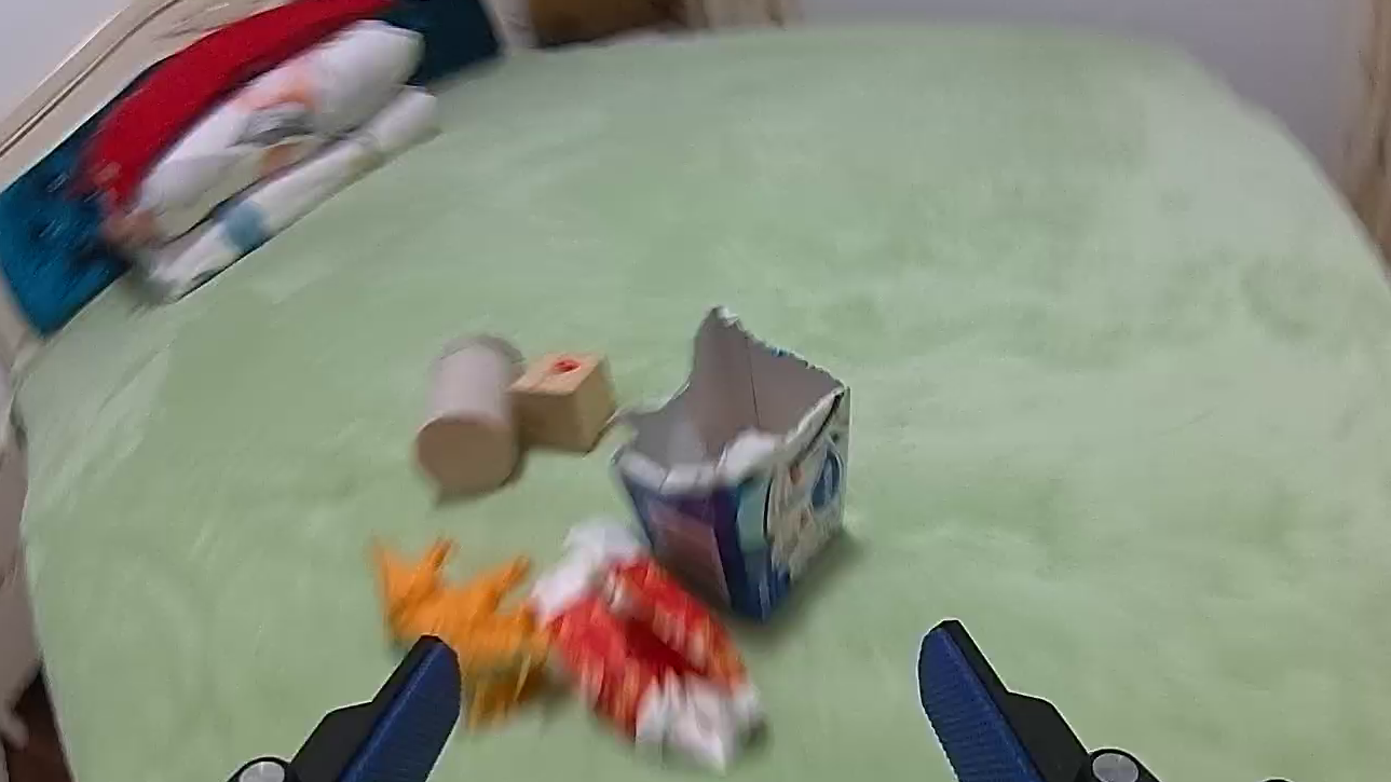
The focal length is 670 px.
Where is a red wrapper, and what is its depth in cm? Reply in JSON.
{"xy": [652, 645], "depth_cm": 19.9}
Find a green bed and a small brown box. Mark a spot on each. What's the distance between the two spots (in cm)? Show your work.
Green bed: pixel (1062, 365), depth ~ 28.7 cm
Small brown box: pixel (563, 398), depth ~ 29.4 cm
Difference across the image ~ 24.0 cm
Depth difference = 29.4 - 28.7 = 0.7 cm
Straight-line distance = sqrt(difference across the image**2 + depth difference**2) = sqrt(24.0**2 + 0.7**2) = 24.0 cm
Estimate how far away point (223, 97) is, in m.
0.809
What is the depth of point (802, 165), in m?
0.551
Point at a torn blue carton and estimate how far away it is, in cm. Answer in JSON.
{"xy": [748, 472], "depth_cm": 17.8}
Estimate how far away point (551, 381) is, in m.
0.303
